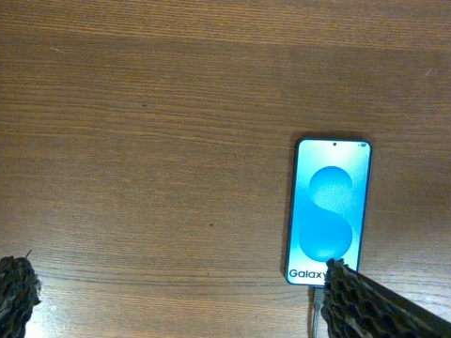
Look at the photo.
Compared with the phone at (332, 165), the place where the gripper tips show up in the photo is lower.
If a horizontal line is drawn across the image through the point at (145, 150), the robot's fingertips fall below it.
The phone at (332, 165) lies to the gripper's right.
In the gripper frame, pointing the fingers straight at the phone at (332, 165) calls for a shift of 15.1 centimeters right and 6.2 centimeters down.
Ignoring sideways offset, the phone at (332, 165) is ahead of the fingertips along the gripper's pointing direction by 21.3 centimeters.
